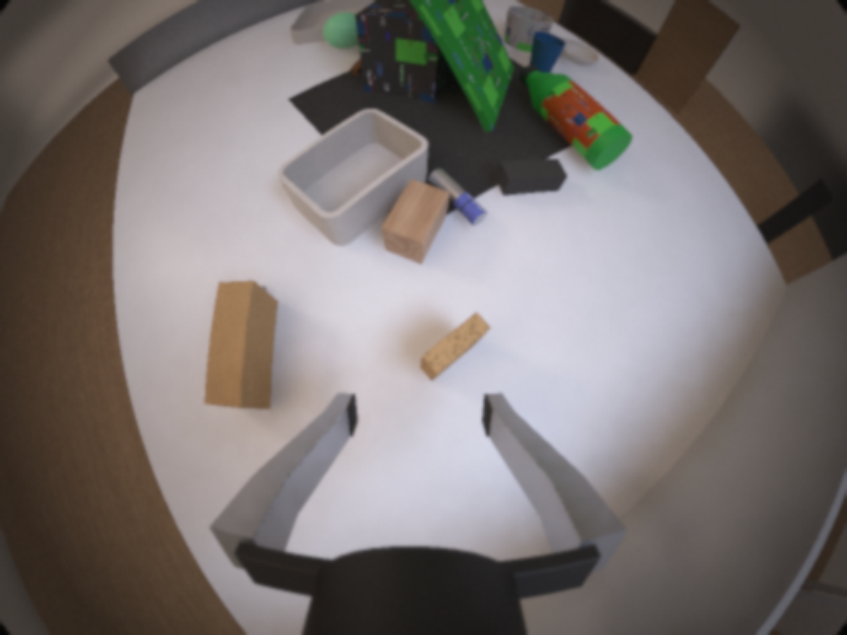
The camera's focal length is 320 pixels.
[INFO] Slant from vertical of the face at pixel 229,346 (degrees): 90
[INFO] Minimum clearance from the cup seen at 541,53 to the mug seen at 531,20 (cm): 4
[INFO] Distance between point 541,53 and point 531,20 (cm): 9
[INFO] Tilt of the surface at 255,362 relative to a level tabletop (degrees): 90
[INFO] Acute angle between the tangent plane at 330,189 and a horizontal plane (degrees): 0
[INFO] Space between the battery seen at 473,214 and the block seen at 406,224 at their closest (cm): 1
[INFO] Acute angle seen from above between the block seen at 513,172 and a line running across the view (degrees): 13
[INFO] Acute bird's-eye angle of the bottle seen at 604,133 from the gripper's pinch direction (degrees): 60
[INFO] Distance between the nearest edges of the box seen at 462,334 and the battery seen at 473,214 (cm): 10
